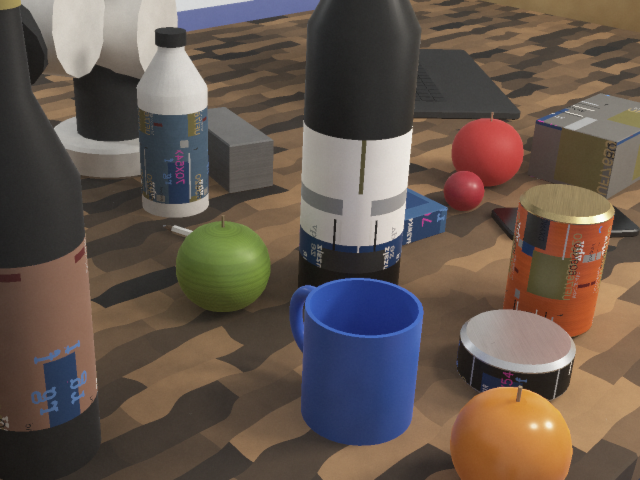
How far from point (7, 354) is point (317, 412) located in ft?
0.672

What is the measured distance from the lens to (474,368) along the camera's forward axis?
2.135ft

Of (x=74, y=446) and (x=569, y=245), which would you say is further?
(x=569, y=245)

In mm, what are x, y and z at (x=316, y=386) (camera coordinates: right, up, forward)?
(-2, -97, 595)

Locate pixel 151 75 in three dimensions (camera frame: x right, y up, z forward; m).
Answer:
(-0.162, 0.158, 0.863)

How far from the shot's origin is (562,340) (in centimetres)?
66.4

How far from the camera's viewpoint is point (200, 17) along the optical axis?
237.22 inches

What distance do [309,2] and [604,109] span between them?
19.026ft

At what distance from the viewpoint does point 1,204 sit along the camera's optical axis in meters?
0.472

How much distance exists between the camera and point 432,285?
2.642ft

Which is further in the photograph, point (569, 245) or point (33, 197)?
point (569, 245)

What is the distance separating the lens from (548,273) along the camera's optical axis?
0.703m

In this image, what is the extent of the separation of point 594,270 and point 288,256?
28.2 cm

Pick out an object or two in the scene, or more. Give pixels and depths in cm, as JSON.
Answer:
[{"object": "bottle", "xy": [173, 130], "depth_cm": 87.1}, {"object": "box", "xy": [589, 145], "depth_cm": 99.5}]

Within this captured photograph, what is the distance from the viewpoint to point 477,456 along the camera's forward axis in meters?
0.525

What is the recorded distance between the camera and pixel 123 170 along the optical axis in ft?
3.248

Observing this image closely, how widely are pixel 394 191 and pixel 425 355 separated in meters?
0.132

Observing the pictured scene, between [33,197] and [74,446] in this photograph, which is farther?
[74,446]
